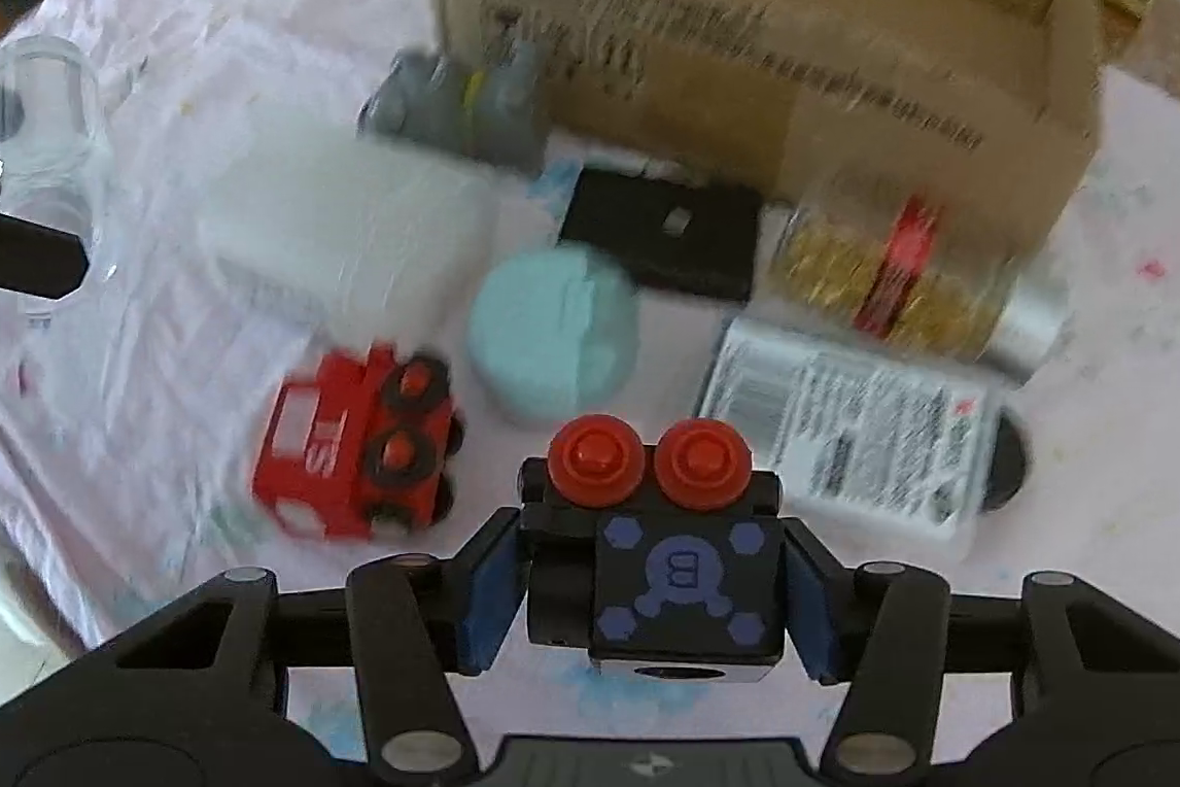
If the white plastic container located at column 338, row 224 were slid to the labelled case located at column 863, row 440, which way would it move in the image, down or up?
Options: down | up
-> down
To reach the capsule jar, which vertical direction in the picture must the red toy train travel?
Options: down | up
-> up
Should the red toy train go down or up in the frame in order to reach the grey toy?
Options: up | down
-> up
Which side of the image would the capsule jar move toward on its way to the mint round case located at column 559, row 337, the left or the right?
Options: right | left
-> left
